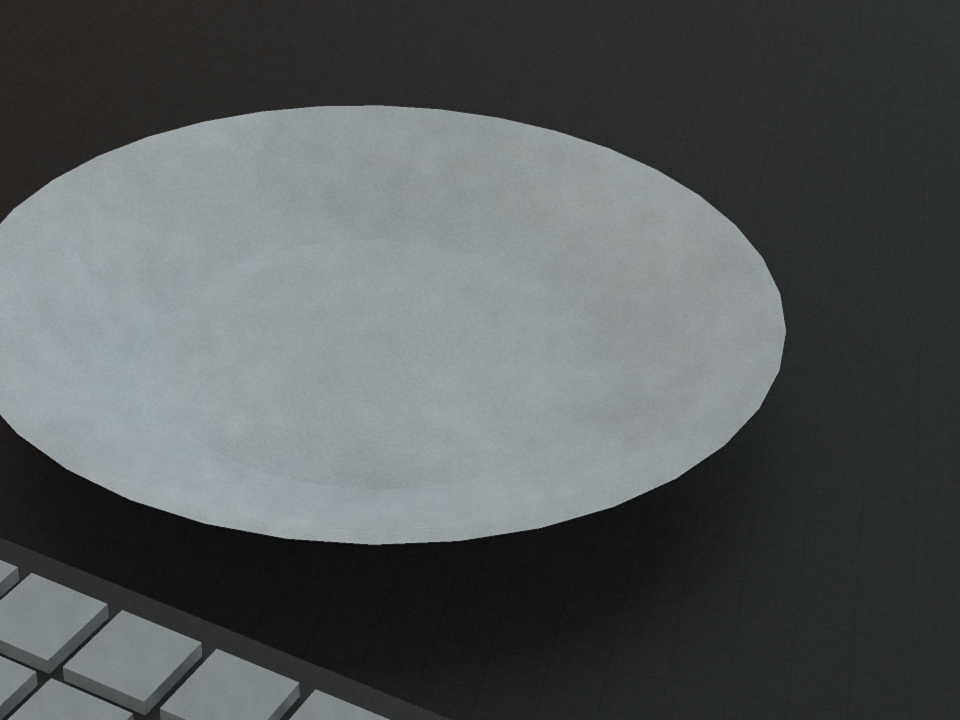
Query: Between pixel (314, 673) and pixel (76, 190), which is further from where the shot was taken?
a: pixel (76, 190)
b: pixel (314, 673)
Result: a: pixel (76, 190)
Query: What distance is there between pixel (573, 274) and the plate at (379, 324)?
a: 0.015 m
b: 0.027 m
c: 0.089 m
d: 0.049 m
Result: d: 0.049 m
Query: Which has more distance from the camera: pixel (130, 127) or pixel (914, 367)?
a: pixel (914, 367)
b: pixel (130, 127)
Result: b: pixel (130, 127)
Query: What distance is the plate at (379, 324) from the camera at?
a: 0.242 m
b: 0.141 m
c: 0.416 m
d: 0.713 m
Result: c: 0.416 m
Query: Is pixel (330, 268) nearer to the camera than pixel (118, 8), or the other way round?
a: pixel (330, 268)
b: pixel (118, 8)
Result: a: pixel (330, 268)
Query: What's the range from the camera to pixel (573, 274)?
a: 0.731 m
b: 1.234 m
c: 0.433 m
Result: c: 0.433 m
